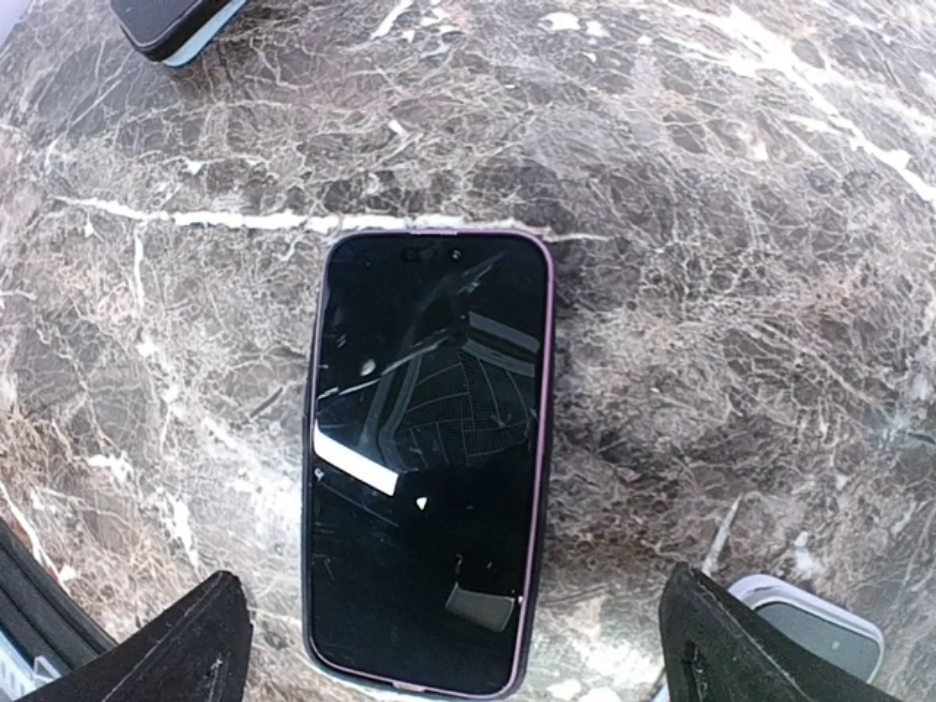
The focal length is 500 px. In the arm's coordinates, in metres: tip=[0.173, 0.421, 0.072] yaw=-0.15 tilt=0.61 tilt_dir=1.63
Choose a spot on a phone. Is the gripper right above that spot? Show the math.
Phone: pixel (430, 388)
Where the gripper would land: (479, 554)
Gap right in the image ≈ -0.013 m
Gap up in the image ≈ 0.049 m
Image right, in the arm's axes = (cos(yaw), sin(yaw)) = (cos(-0.15), sin(-0.15)) = (0.989, -0.149)
Image up, in the arm's axes = (-sin(yaw), cos(yaw)) = (0.149, 0.989)
Move = gap right × image right + gap up × image up = -0.013 × (0.989, -0.149) + 0.049 × (0.149, 0.989) = (-0.006, 0.050) m
Target = tip + move = (0.173, 0.421) + (-0.006, 0.050) = (0.167, 0.471) m
Distance to move = √((-0.006)² + 0.050²) = 0.050 m
Lined up (within 0.02 m)? 0.050 ≥ 0.02, so no
